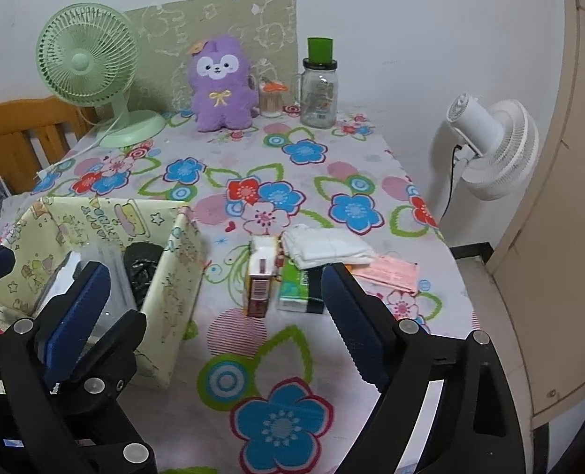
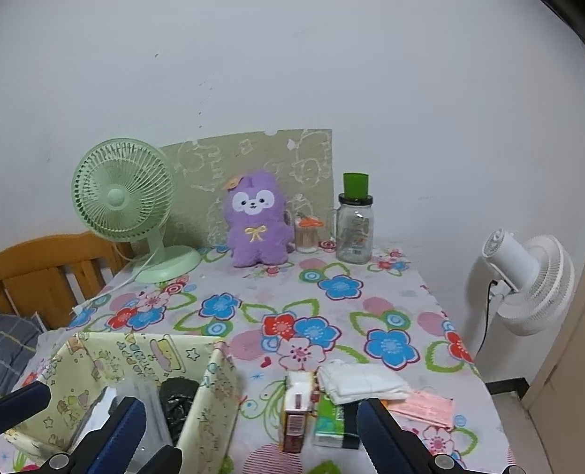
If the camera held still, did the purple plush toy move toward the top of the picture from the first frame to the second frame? No.
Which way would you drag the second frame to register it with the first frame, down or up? Up.
